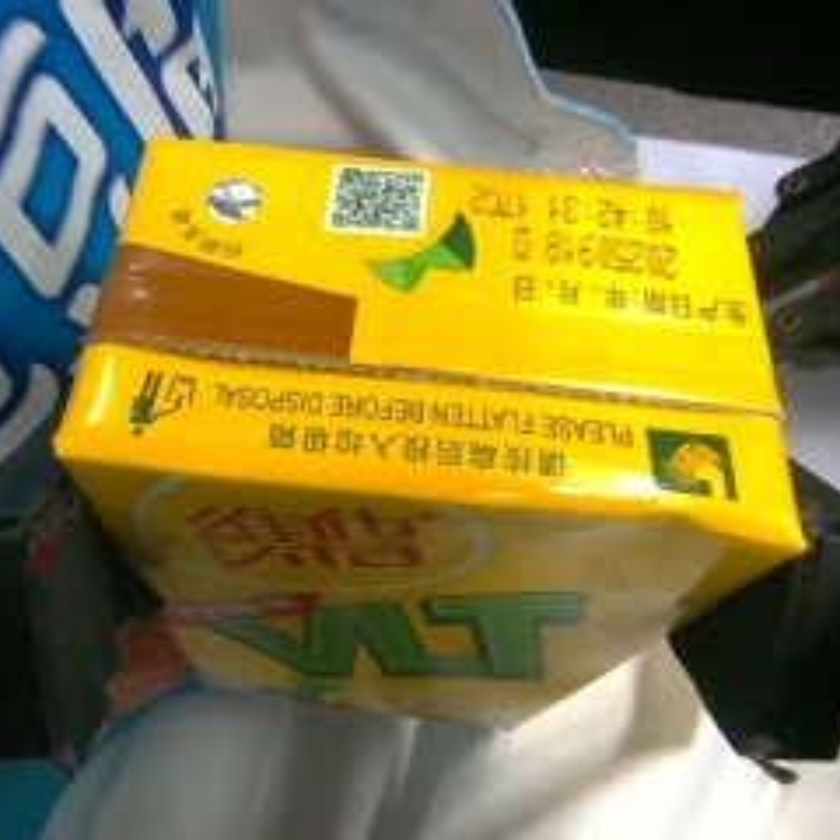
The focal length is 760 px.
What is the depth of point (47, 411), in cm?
10.1
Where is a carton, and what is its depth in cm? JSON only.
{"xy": [428, 435], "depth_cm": 7.1}
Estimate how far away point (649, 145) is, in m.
0.30
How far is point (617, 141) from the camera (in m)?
0.20
